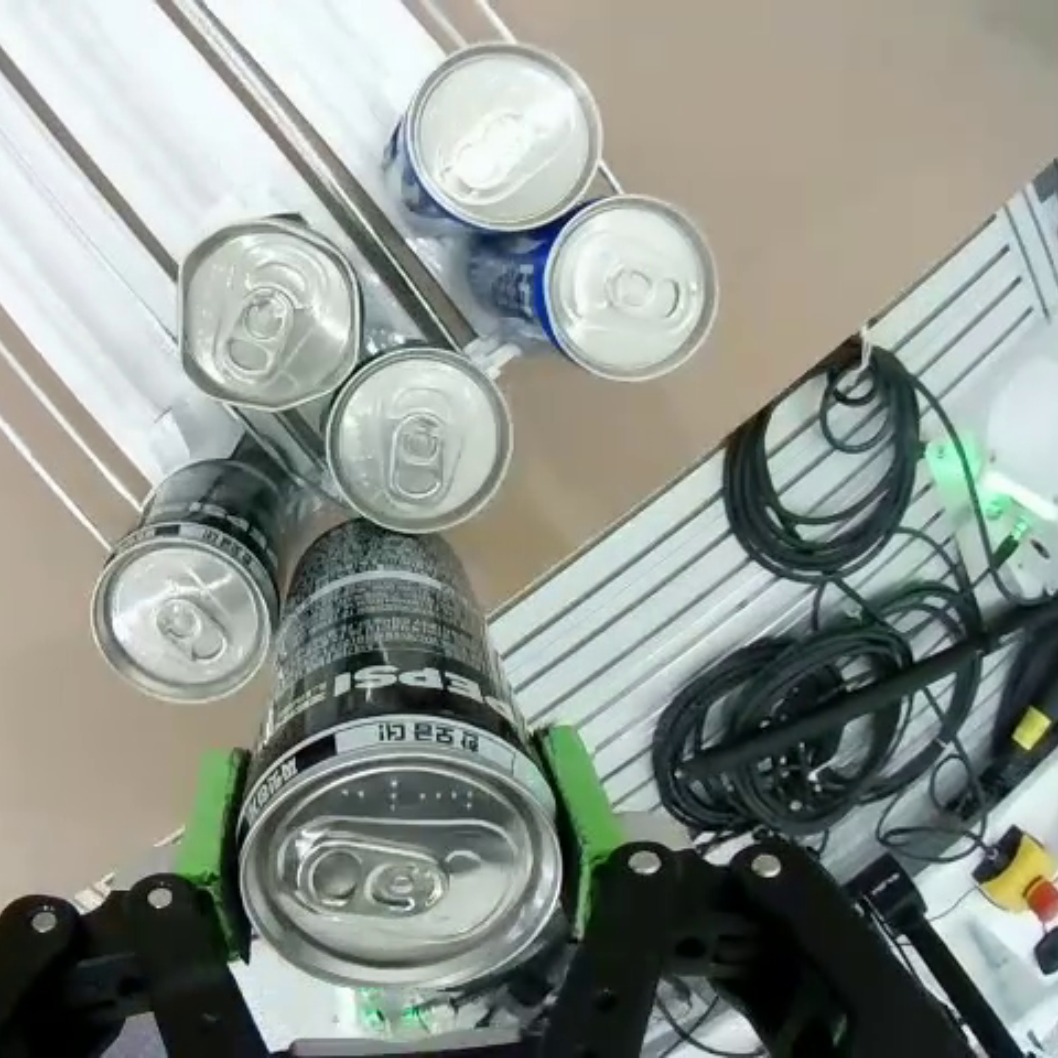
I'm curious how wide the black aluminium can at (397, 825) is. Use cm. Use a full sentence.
The breadth of the black aluminium can at (397, 825) is about 4.8 cm.
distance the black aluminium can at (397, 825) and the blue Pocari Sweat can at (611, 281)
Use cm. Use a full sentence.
The Euclidean distance from the black aluminium can at (397, 825) to the blue Pocari Sweat can at (611, 281) measures 15.2 cm.
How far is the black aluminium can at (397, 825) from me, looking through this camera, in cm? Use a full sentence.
Judging by eye, the black aluminium can at (397, 825) is 12.0 cm from the camera.
